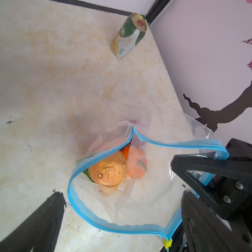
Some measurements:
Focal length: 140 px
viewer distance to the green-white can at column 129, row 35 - 0.39 m.
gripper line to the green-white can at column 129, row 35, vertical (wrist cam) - Up by 0.11 m.
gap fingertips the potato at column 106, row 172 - 0.17 m.
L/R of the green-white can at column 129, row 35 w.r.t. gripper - Right.
